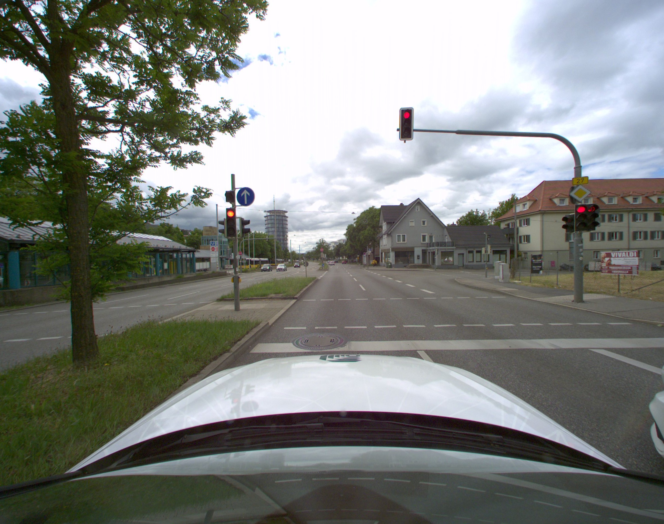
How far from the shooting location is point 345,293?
1142cm

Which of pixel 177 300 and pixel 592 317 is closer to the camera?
pixel 592 317

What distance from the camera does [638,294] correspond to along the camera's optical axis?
8.57 m

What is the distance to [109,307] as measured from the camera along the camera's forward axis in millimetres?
10010

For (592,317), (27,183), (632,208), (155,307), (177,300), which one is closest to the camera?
(27,183)

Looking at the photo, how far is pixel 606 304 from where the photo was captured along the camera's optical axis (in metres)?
7.60

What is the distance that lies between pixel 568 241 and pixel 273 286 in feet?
159

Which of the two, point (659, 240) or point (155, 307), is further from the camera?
point (659, 240)

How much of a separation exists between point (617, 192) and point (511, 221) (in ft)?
51.6

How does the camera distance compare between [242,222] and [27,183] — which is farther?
[242,222]

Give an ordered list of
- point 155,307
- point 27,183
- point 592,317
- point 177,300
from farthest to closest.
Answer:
point 177,300, point 155,307, point 592,317, point 27,183

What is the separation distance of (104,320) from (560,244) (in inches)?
2100

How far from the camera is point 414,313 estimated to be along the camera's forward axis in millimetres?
7236

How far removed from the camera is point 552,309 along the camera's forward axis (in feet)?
24.8

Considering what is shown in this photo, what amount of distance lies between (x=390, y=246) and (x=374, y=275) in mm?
21030

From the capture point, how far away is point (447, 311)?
7.45 meters

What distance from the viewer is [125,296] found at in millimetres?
14365

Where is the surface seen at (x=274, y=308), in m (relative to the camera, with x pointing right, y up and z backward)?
(-1.97, -1.52, -7.89)

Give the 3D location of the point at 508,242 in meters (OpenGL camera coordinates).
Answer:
(27.43, 2.76, -39.72)

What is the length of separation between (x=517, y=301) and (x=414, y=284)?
6581 mm

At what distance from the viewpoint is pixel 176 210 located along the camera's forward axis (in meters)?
3.74

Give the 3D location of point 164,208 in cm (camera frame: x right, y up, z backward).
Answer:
(-245, 73, -355)

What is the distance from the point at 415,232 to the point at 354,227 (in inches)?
773
